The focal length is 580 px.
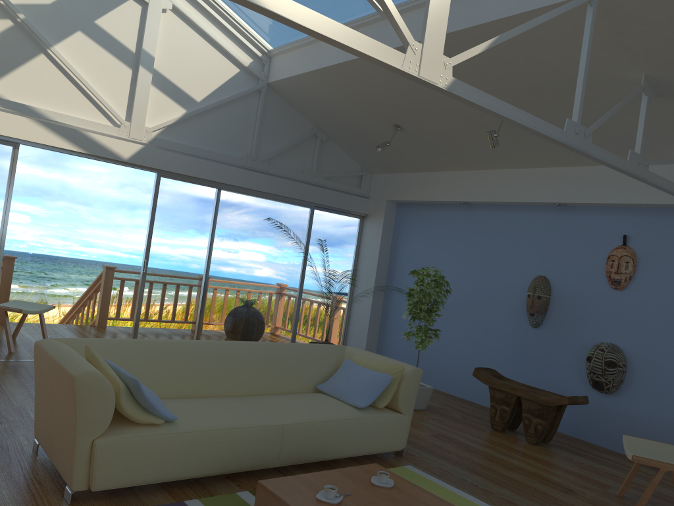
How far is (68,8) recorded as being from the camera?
214 inches

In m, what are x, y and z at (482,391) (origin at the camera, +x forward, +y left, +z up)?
(6.37, -1.58, -1.50)

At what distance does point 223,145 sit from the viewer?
6535 mm

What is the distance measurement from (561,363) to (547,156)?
2.02 m

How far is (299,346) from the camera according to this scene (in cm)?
447

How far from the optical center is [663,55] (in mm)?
3930

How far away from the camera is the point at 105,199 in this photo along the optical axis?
39.3 ft

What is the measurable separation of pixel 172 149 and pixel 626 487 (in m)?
5.05

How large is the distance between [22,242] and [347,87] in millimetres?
8182

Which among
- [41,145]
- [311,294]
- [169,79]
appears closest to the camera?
[41,145]

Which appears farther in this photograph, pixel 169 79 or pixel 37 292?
pixel 37 292

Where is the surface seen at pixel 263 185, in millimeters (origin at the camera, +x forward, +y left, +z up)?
(6785, 853, 784)

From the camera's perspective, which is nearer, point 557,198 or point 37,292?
point 557,198

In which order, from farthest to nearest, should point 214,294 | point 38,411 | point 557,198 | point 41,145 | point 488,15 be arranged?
point 214,294 > point 557,198 > point 41,145 > point 488,15 > point 38,411

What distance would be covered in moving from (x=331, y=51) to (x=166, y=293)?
304 cm

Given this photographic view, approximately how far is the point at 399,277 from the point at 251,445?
4.49m

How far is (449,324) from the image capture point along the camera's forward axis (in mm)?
6816

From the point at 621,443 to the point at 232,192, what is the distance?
4.63 m

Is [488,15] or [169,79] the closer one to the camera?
[488,15]

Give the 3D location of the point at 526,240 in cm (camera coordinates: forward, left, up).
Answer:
(616, -200, 13)

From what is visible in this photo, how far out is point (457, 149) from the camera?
20.6 ft

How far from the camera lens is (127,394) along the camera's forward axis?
299 centimetres

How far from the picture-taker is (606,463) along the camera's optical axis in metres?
4.79
